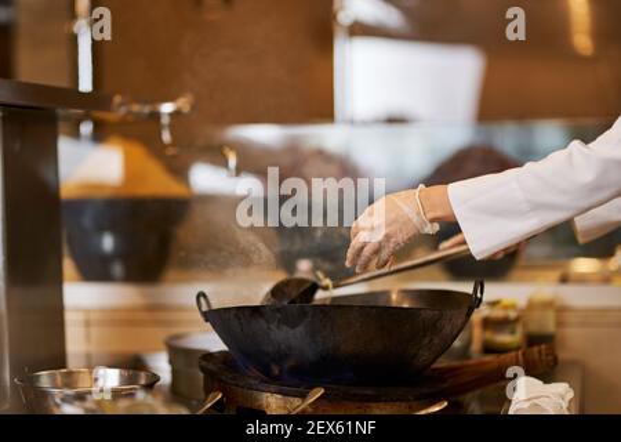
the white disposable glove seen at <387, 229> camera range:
9 feet.
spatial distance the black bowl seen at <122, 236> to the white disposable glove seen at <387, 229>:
5 feet.
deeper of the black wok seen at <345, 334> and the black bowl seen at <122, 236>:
The black bowl.
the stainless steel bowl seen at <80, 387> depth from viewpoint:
9 feet.
